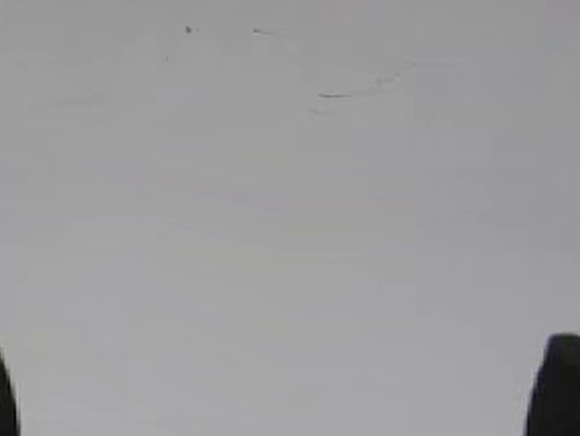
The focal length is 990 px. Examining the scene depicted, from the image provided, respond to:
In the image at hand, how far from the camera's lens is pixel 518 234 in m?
0.406

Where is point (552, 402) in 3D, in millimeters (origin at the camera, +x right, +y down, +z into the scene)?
(29, 21, 112)

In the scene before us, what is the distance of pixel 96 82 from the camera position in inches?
17.61

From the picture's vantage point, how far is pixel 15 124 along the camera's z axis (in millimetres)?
428

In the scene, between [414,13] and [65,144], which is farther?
[414,13]

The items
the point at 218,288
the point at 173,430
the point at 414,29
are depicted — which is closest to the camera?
the point at 173,430

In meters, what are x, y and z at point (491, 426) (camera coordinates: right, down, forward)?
(0.071, 0.074, 0.352)

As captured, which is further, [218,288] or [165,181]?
[165,181]

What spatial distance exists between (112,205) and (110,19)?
0.377ft

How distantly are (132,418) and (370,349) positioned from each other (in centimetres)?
9.0

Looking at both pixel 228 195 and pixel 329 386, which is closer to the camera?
pixel 329 386

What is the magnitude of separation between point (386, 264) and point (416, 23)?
14.8cm

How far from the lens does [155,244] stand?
393 millimetres

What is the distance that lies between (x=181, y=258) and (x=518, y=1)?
0.229 meters

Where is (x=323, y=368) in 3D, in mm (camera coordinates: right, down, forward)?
(12, 55, 363)

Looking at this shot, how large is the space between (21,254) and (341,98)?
0.158 m

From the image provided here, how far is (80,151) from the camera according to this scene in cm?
42.1

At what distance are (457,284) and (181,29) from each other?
0.604ft

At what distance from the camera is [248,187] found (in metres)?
0.414

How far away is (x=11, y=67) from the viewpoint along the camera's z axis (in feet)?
1.476

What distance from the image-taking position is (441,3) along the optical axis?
1.626 feet

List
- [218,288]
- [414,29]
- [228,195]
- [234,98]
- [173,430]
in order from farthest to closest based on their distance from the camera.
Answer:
1. [414,29]
2. [234,98]
3. [228,195]
4. [218,288]
5. [173,430]

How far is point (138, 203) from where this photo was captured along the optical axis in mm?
405
